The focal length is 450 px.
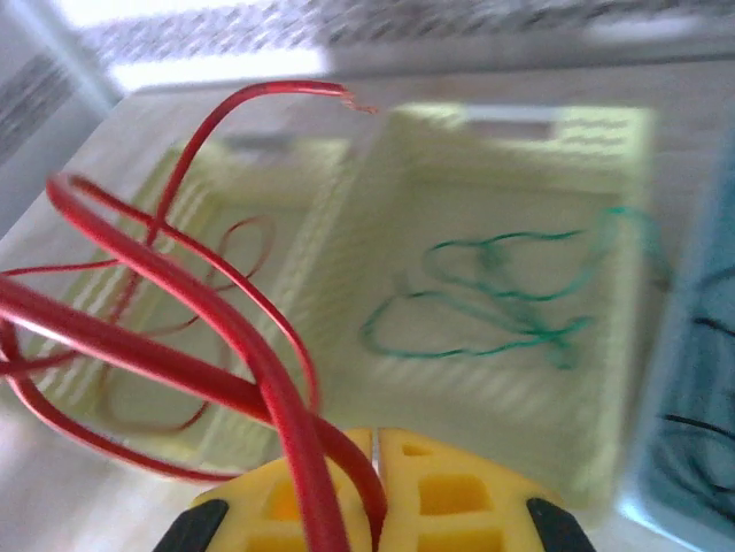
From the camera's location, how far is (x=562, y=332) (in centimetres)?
32.9

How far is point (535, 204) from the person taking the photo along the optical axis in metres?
0.399

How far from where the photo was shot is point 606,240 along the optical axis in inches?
14.15

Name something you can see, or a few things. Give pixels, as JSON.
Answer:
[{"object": "red cable", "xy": [301, 460]}]

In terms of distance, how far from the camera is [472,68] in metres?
0.544

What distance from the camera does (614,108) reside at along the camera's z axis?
12.93 inches

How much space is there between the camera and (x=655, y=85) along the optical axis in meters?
0.442

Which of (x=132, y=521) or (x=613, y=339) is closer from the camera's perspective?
(x=613, y=339)

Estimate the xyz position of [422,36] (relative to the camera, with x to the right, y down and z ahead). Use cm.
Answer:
(6.4, -29.0, 53.2)

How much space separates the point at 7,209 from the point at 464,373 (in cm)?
72.4

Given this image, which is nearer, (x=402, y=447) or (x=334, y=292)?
(x=402, y=447)

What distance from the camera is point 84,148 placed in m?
0.694

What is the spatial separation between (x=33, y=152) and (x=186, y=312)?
0.488m

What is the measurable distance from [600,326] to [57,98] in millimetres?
844

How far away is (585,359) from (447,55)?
15.79 inches

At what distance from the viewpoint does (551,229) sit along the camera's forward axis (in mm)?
380

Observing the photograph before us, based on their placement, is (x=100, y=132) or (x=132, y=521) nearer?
(x=132, y=521)

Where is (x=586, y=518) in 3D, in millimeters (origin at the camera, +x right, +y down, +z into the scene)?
(98, 106, 201)
